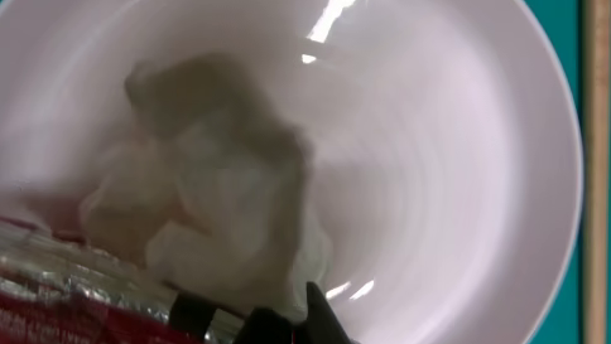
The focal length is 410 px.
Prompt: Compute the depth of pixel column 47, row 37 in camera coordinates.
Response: about 4.0 inches

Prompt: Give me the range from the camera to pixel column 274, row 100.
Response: about 5.0 inches

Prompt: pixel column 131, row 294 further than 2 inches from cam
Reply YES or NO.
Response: YES

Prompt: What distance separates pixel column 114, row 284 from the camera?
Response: about 4.5 inches

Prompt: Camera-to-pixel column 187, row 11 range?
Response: about 4.4 inches

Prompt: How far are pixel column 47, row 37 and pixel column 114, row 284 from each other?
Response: about 2.7 inches

